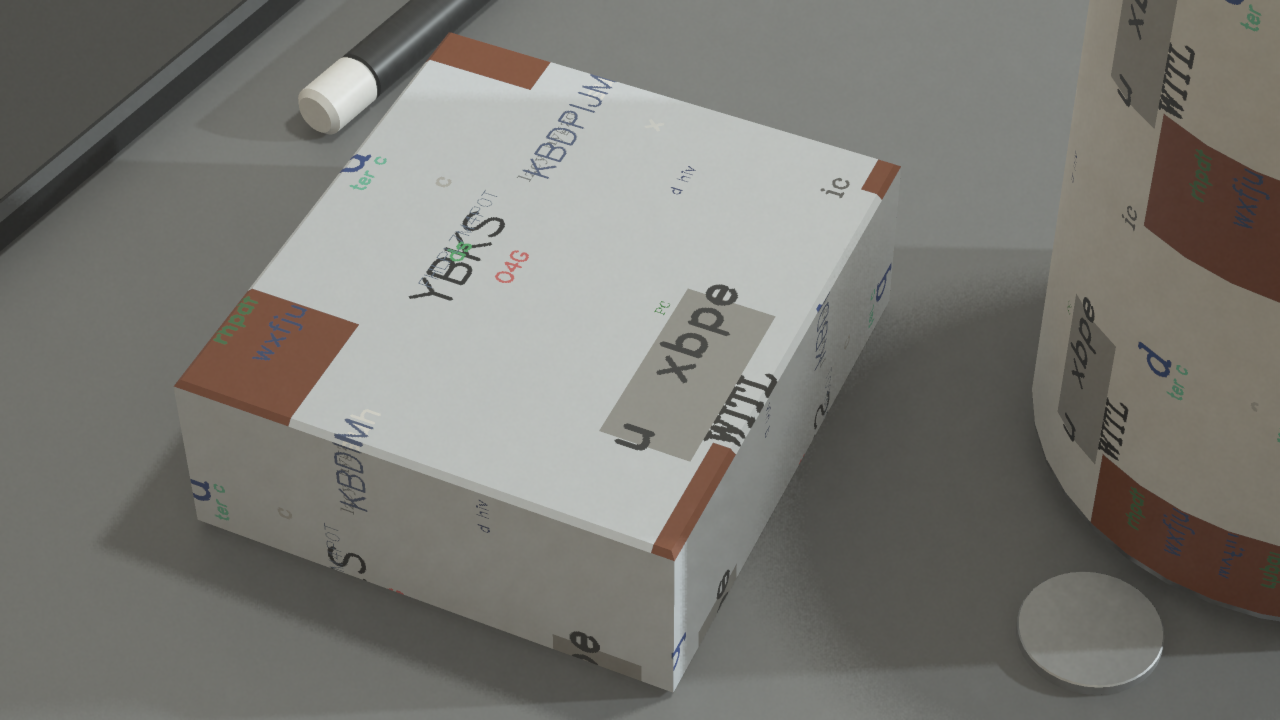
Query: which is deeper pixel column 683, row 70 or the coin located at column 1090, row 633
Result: pixel column 683, row 70
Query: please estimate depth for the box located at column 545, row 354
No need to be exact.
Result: 36 centimetres
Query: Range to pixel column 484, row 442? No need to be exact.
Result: 35 centimetres
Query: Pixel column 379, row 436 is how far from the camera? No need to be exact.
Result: 35 centimetres
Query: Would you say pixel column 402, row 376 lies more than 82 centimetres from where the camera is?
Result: no
